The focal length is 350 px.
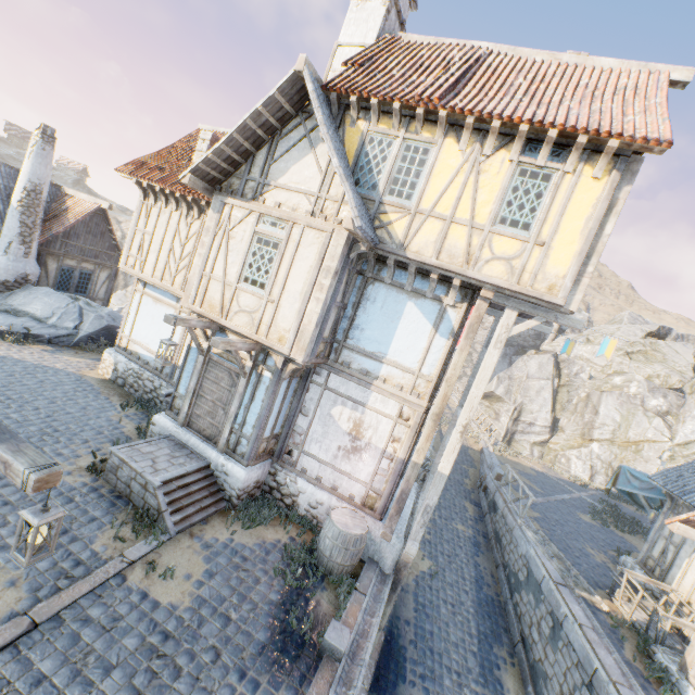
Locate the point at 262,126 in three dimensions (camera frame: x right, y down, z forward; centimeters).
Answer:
(-200, -519, 816)

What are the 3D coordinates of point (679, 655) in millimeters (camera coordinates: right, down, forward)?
(8100, 7517, 8484)

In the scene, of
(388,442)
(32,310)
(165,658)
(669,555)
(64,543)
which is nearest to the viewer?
(165,658)

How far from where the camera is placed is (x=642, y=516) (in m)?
20.4

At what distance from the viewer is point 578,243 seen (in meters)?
6.60

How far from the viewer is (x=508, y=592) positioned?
12.1m

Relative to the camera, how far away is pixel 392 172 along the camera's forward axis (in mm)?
7711

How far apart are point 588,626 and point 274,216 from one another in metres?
12.7

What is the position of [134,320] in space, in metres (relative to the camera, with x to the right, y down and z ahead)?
(-7.67, -0.96, 12.49)

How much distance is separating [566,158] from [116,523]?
36.7 ft

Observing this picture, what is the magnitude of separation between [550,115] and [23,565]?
33.7 ft

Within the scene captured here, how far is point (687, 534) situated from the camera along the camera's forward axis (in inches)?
318

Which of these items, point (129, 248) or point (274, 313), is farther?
point (129, 248)

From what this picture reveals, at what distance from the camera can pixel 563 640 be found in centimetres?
904

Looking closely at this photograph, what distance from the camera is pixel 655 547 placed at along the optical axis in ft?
40.4

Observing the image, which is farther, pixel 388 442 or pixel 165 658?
pixel 388 442

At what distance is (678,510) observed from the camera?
12.0m

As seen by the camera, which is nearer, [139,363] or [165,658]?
[165,658]

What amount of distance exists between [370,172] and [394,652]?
1230 cm

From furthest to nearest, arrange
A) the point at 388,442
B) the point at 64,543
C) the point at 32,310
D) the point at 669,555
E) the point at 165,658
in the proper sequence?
the point at 32,310 → the point at 669,555 → the point at 388,442 → the point at 64,543 → the point at 165,658

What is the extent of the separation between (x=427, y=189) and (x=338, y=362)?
4.43 meters

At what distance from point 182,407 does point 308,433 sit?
343 cm

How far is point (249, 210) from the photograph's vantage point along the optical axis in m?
8.45
